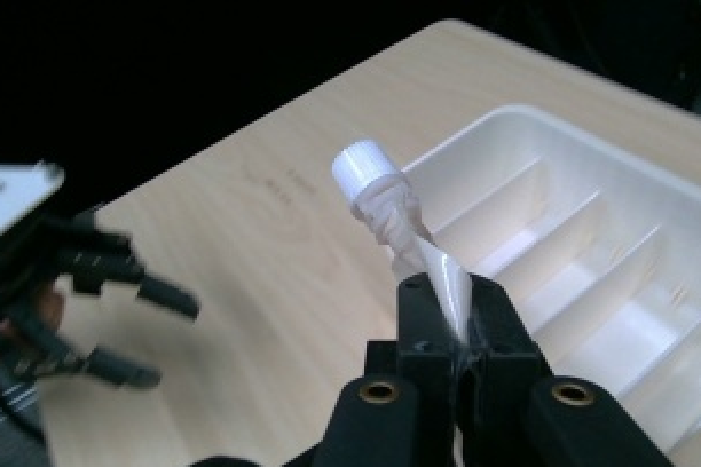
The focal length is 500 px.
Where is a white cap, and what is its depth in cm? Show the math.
Location: (365, 165)
Edge pixels: (338, 182), (386, 154)
Size in pixels = √((386 − 338)² + (182 − 154)²) = 56 px
True size ≈ 1.4 cm
Depth = focal length × true size / size in pixels = 500 × 1.4 / 56 = 12.5 cm
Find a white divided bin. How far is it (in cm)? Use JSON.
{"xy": [665, 289], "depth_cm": 34.4}
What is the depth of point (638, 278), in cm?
33.9
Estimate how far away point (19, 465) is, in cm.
109.5
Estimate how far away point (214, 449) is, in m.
0.34
